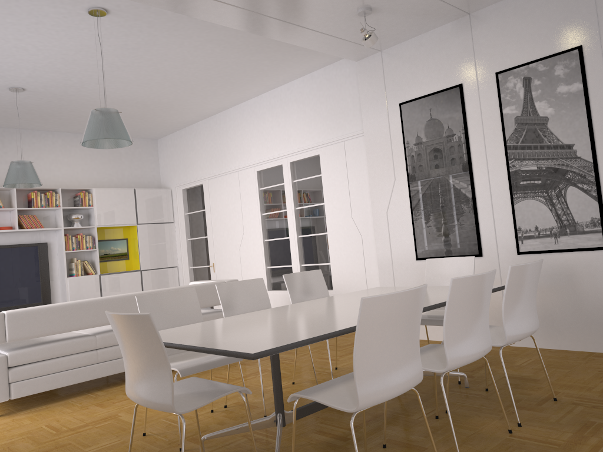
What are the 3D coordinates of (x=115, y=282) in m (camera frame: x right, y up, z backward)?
(-3.19, -1.15, -8.93)

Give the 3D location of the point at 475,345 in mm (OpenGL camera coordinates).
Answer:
(927, -693, -2781)

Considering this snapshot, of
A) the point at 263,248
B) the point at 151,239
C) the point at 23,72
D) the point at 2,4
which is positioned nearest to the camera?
the point at 2,4

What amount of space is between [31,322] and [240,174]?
4372 mm

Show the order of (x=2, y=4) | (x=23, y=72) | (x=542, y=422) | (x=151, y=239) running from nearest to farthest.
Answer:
(x=542, y=422) → (x=2, y=4) → (x=23, y=72) → (x=151, y=239)

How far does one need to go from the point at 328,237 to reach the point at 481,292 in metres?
4.25

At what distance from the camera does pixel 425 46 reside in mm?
5646

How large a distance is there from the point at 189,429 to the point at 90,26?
153 inches

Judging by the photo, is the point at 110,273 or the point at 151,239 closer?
the point at 110,273

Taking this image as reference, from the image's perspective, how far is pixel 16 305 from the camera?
8049 millimetres

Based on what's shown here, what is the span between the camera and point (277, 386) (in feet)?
9.97

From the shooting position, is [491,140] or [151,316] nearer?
[151,316]

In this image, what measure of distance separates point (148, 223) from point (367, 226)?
469 cm

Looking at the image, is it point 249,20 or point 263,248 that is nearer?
point 249,20

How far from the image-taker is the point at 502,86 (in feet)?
16.5

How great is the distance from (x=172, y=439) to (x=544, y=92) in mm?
4213

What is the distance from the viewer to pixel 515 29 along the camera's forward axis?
4941 mm

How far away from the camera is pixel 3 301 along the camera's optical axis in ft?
26.0

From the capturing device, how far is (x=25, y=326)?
445 cm

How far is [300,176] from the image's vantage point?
7418 mm

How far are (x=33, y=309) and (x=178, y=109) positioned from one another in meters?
4.53

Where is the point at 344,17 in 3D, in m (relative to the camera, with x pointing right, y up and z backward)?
(0.41, 1.92, -5.07)

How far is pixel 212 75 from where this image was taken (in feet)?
22.4
